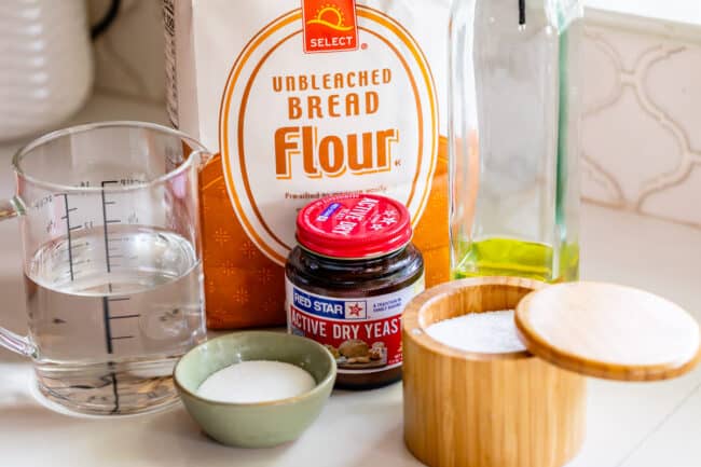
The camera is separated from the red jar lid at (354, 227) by 0.88 m.
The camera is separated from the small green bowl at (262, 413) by 0.83 m.
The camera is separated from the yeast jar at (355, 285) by 0.87 m.
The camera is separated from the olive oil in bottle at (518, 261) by 0.95 m.
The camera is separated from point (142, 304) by 0.87 m.
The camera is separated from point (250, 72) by 0.91 m.
